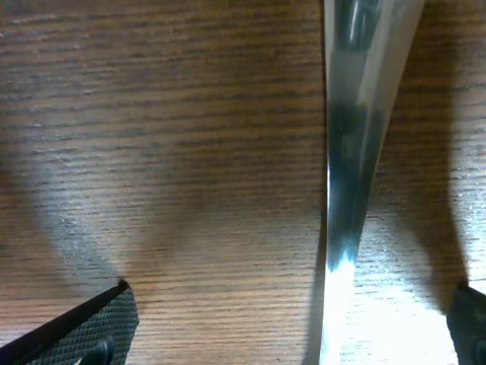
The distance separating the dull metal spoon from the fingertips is 7.4 centimetres.
